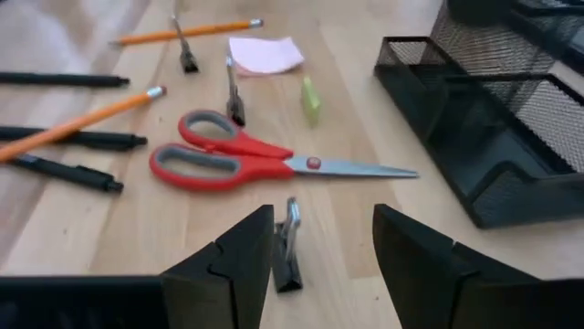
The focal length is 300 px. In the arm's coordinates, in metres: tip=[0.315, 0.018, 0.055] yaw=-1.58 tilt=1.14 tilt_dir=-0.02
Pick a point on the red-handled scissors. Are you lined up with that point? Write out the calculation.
Red-handled scissors: at (246, 160)
Where the gripper would land, going straight down: (308, 291)
Error right in the image ≈ -0.042 m
Error up in the image ≈ 0.087 m
Image right, in the arm's axes = (cos(yaw), sin(yaw)) = (cos(-1.58), sin(-1.58)) = (-0.009, -1.000)
Image up, in the arm's axes = (-sin(yaw), cos(yaw)) = (1.000, -0.009)
Move = error right · image right + error up · image up = -0.042 · (-0.009, -1.000) + 0.087 · (1.000, -0.009) = (0.087, 0.041) m
New position = tip + move = (0.315, 0.018) + (0.087, 0.041) = (0.402, 0.059) m
Length of the move = √(0.087² + 0.041²) = 0.096 m
Lined up (within 0.02 m)? 0.096 ≥ 0.02, so no
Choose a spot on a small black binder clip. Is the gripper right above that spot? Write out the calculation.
Small black binder clip: at (289, 247)
Where the gripper would land, going straight down: (308, 291)
Error right in the image ≈ -0.011 m
Error up in the image ≈ 0.021 m
Image right, in the arm's axes = (cos(yaw), sin(yaw)) = (cos(-1.58), sin(-1.58)) = (-0.009, -1.000)
Image up, in the arm's axes = (-sin(yaw), cos(yaw)) = (1.000, -0.009)
Move = error right · image right + error up · image up = -0.011 · (-0.009, -1.000) + 0.021 · (1.000, -0.009) = (0.021, 0.011) m
New position = tip + move = (0.315, 0.018) + (0.021, 0.011) = (0.336, 0.029) m
Length of the move = √(0.021² + 0.011²) = 0.024 m
Lined up (within 0.02 m)? 0.024 ≥ 0.02, so no
